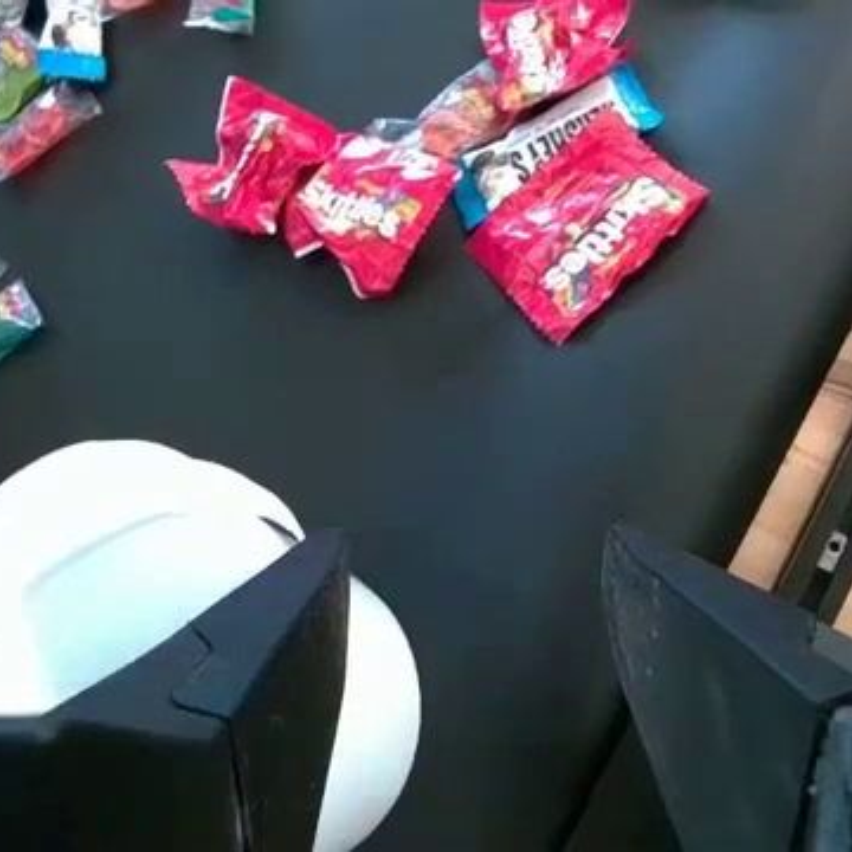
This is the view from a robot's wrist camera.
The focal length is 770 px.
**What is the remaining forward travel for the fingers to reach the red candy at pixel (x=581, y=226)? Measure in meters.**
0.225 meters.

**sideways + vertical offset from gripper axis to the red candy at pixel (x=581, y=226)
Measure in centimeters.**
Right: 5.7 centimeters, up: 2.2 centimeters.

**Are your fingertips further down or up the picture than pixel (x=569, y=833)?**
Up.

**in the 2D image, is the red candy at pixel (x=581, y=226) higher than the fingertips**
Yes.

